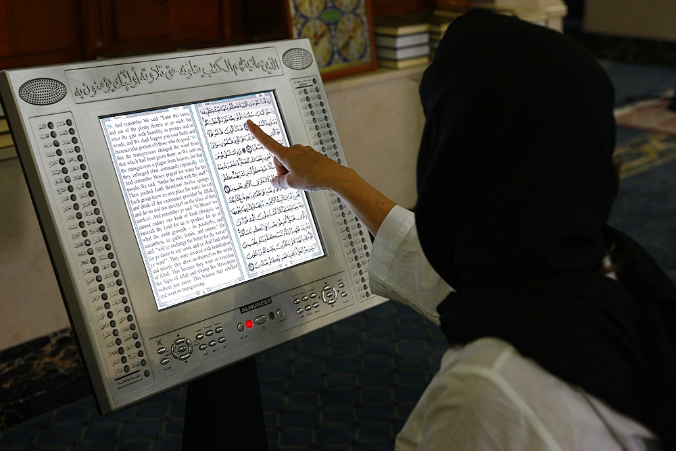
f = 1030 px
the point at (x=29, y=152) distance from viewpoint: 1.5 m
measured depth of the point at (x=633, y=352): 1.4 m
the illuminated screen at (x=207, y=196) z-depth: 1.7 m
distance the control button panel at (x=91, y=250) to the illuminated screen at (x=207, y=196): 0.2 m
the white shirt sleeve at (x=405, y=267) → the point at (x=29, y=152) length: 0.6 m
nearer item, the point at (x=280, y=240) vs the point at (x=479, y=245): The point at (x=479, y=245)
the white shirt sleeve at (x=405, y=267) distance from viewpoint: 1.7 m
